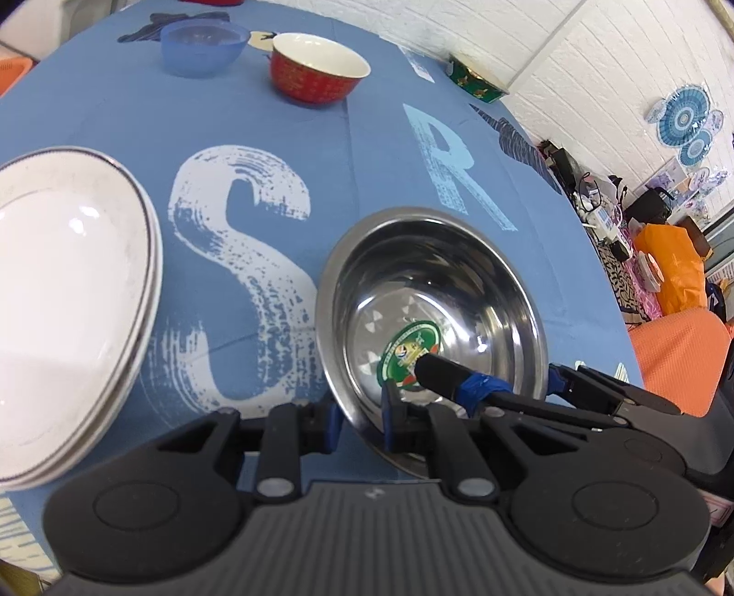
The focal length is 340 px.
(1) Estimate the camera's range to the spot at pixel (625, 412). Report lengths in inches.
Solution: 5in
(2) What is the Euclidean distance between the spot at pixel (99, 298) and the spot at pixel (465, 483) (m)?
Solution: 0.17m
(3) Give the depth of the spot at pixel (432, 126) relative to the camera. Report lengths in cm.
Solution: 41cm
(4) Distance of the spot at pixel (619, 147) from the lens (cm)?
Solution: 91cm
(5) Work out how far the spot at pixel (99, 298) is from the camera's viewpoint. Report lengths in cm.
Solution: 13cm
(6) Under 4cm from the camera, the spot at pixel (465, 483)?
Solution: nope
